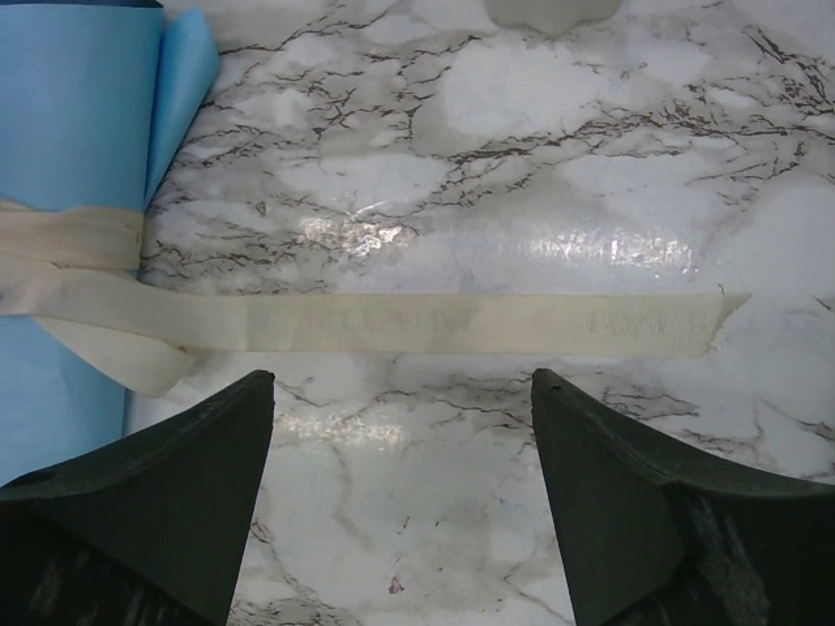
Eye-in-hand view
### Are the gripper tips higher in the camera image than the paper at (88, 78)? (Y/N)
N

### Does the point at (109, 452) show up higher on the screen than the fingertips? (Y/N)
N

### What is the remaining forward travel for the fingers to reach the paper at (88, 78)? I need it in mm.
112 mm

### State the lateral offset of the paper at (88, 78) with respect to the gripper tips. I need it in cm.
11.9 cm to the left

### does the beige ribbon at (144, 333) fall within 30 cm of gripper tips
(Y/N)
Y

